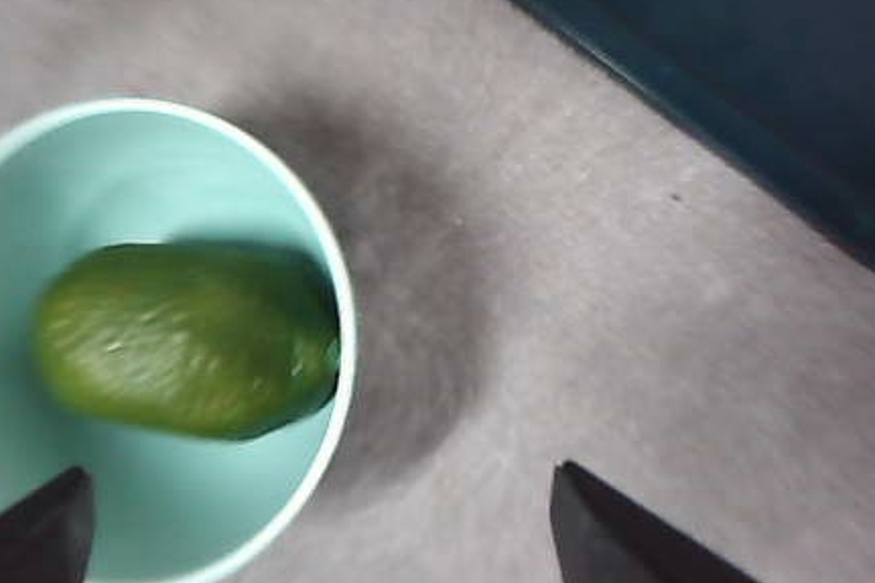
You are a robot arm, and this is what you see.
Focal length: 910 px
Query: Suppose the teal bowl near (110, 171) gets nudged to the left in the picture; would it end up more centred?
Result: no
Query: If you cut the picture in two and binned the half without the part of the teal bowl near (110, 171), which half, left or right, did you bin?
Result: right
